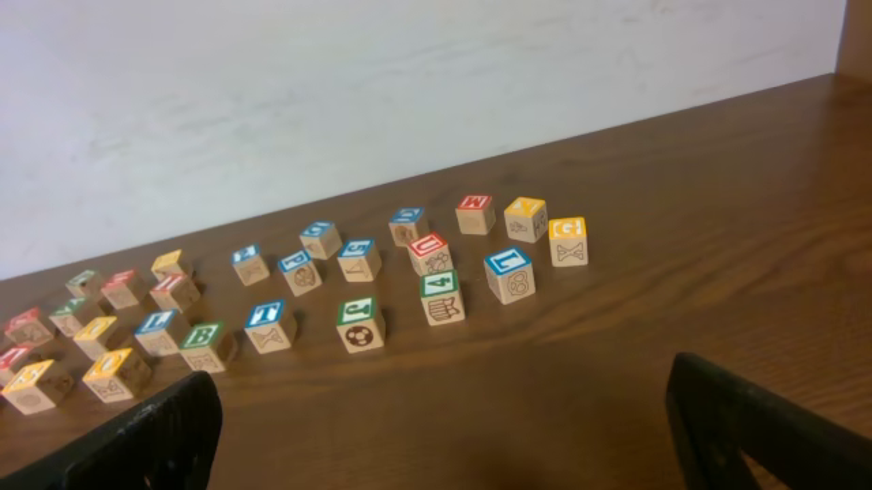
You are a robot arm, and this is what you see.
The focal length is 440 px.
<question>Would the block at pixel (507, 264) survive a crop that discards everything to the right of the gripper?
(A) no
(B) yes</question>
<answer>A</answer>
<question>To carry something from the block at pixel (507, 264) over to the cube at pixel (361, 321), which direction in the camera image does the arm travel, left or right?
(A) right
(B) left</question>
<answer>B</answer>
